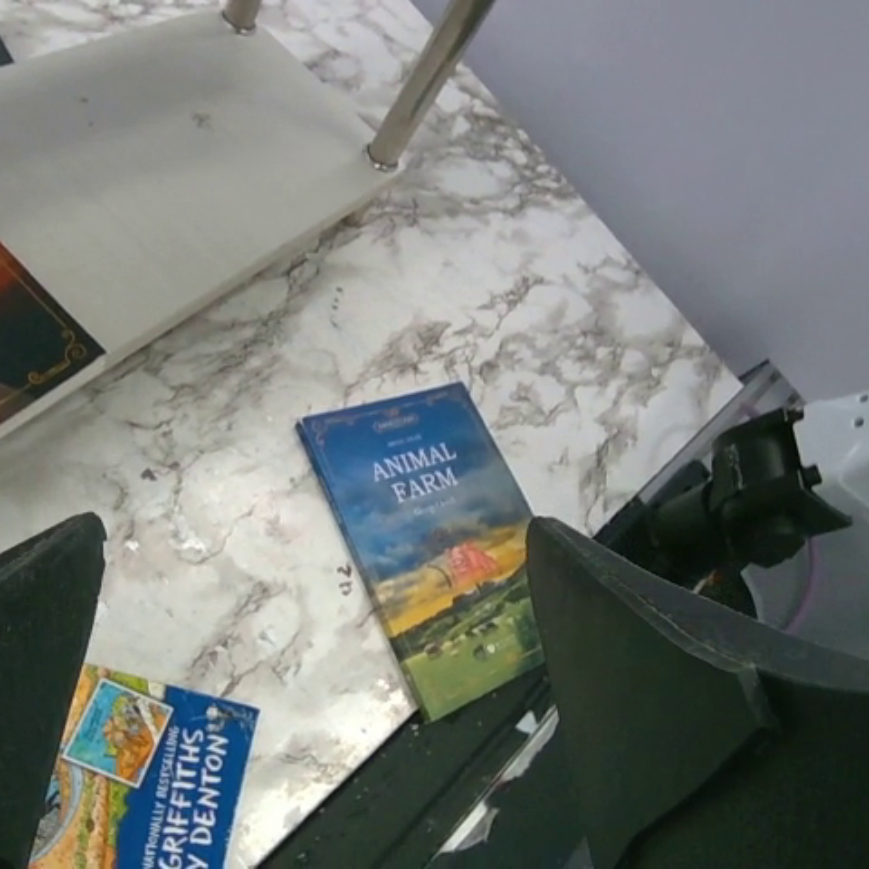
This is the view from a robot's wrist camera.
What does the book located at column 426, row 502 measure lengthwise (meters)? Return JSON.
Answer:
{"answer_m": 0.207}
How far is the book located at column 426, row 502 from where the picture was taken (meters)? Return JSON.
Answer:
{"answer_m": 0.492}
